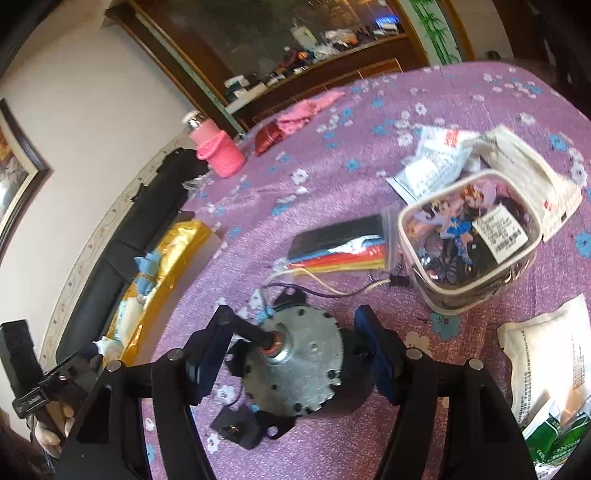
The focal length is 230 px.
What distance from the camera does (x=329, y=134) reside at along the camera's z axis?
1.174ft

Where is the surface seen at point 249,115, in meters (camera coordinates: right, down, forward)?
(-0.305, -0.893, 1.313)

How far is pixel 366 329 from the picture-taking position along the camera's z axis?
9.2cm

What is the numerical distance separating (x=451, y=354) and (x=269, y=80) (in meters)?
1.583

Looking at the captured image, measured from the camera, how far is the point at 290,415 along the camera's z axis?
0.077m

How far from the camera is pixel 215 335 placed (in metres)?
0.087

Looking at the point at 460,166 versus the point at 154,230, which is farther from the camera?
the point at 154,230

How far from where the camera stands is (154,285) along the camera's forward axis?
33.8 centimetres

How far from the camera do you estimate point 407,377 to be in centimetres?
6.4

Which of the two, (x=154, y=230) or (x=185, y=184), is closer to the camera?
(x=185, y=184)

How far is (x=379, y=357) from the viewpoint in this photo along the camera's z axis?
0.250ft

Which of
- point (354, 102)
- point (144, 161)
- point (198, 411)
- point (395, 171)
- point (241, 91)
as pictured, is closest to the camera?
point (198, 411)

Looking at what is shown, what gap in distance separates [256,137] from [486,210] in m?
0.569

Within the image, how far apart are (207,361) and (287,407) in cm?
4.0

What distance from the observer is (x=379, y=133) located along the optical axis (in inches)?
10.84

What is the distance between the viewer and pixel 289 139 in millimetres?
451

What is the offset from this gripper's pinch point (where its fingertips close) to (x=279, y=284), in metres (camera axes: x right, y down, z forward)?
(-0.015, -0.004, 0.077)

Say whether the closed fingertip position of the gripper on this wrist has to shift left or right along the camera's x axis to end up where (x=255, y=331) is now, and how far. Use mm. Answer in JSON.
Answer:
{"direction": "left", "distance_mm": 19}

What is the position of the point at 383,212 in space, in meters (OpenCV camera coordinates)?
(0.078, -0.032, 0.189)

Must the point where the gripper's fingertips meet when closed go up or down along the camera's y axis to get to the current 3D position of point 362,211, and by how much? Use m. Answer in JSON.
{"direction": "up", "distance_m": 0.072}

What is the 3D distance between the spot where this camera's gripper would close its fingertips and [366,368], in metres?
0.053

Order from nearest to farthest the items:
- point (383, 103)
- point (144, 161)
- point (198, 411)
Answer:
point (198, 411), point (383, 103), point (144, 161)

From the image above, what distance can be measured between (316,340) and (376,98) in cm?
45.8

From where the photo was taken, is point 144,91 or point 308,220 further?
point 144,91

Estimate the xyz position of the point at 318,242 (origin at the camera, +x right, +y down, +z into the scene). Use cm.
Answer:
(1.9, -0.5, 18.1)

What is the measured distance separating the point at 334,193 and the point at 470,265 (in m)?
0.170

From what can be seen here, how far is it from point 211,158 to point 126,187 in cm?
123.6
